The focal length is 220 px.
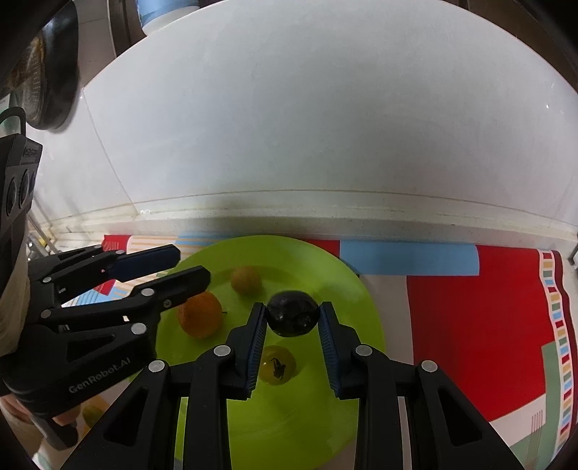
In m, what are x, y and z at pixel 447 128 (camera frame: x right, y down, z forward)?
(0.124, -0.096, 0.127)

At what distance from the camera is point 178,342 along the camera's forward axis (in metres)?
0.169

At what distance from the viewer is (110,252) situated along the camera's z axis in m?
0.118

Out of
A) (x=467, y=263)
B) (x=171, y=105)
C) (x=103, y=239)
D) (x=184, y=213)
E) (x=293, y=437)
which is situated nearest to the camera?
(x=293, y=437)

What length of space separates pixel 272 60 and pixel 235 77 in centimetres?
3.1

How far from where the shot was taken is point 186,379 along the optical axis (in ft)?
0.206

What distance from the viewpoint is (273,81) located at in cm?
12.9

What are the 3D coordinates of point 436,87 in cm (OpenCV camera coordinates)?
(10.6, -11.9, 10.5)

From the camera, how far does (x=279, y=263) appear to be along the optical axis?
0.671 feet

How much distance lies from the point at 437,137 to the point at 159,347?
0.300m

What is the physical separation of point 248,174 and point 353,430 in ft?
0.728

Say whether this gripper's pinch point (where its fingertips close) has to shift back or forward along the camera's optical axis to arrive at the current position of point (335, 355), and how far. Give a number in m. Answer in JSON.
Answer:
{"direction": "back", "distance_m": 0.054}

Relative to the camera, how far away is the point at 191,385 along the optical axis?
0.056 m

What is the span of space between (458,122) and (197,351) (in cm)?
28.9

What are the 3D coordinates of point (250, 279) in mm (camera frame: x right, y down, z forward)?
(-36, 27, 190)

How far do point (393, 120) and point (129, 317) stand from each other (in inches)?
8.16

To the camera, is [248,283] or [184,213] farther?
[184,213]

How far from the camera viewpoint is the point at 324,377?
0.454ft

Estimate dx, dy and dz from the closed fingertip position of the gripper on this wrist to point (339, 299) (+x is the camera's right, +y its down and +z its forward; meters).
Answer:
(0.036, 0.004, 0.043)

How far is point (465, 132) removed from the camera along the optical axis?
12.3cm

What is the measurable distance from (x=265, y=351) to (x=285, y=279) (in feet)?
0.243

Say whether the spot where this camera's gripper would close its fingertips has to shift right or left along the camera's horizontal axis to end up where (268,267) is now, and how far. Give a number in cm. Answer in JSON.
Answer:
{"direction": "left", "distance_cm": 2.3}

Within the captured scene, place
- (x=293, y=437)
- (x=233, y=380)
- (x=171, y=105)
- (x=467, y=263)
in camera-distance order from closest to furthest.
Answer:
(x=233, y=380), (x=293, y=437), (x=171, y=105), (x=467, y=263)

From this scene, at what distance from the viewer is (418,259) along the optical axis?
0.193 metres

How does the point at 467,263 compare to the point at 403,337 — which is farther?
the point at 467,263

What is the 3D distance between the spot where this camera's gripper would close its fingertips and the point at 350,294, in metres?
0.062

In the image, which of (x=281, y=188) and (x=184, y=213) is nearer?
(x=281, y=188)
